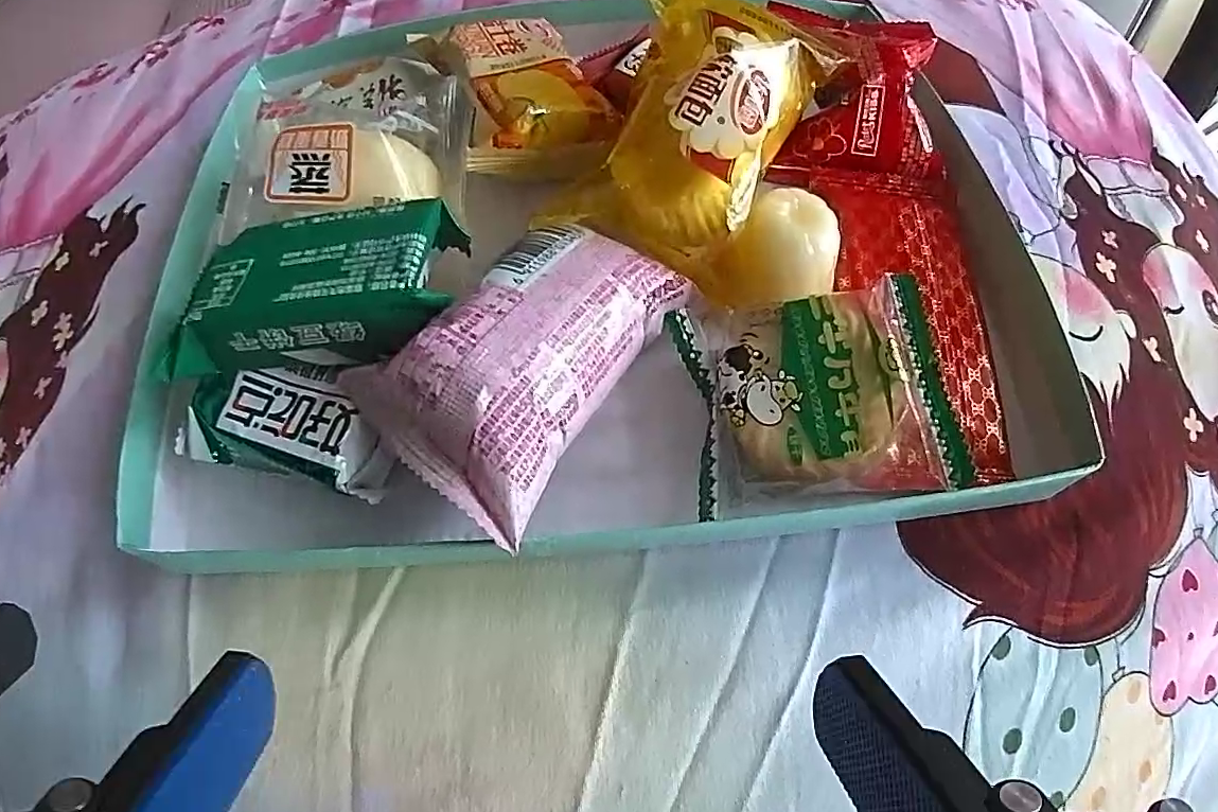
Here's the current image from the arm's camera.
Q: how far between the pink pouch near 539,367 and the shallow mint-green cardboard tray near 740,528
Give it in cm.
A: Around 6.1 centimeters, point to point.
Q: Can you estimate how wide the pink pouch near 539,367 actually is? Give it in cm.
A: Close to 4.4 centimeters.
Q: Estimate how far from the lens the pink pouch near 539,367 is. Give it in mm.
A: Somewhere near 149 millimeters.
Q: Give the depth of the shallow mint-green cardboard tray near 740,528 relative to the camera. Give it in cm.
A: About 15.0 centimeters from the camera.
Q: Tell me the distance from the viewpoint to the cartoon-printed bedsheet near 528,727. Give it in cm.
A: Its depth is about 16.0 centimeters.
